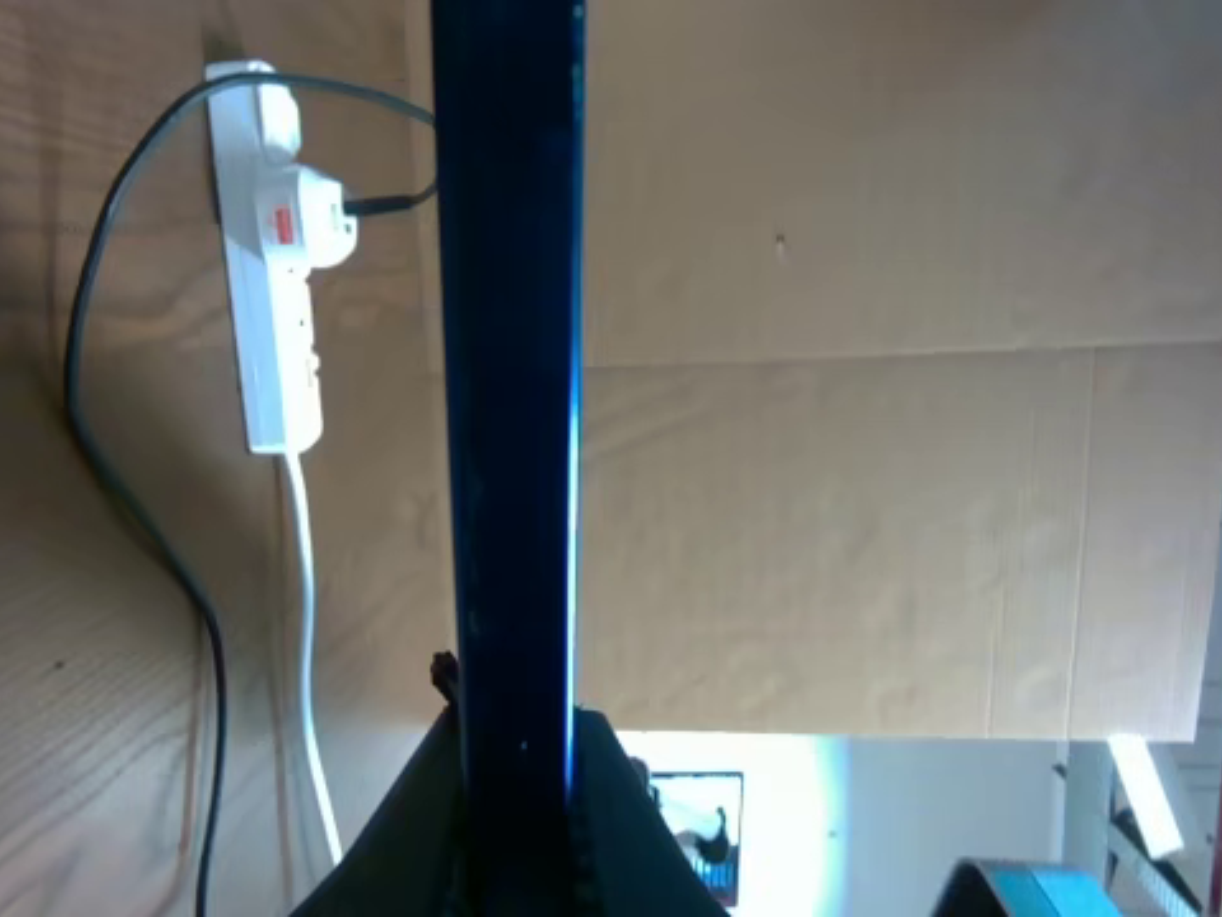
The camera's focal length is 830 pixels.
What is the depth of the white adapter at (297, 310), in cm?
44.9
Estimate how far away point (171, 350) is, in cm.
38.8
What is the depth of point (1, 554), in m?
0.277
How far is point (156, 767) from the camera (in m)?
0.364
